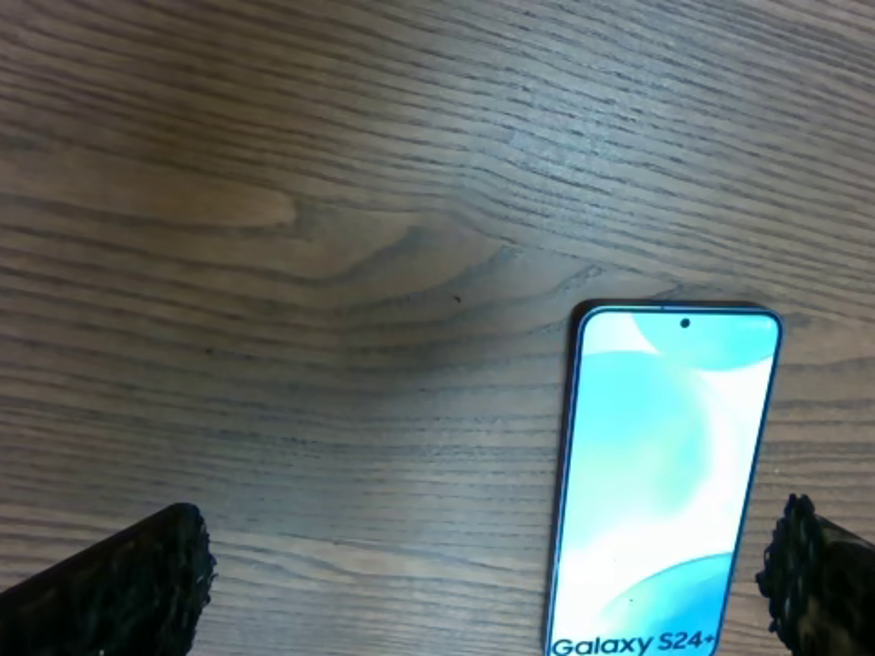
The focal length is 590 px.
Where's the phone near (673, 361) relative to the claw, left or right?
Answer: right
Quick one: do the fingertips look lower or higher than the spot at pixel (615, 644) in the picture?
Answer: higher
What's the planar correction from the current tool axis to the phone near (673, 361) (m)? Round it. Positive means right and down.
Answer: [0.06, 0.03]
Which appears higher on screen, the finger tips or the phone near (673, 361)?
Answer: the phone near (673, 361)
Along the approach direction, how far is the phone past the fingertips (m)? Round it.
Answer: 0.11
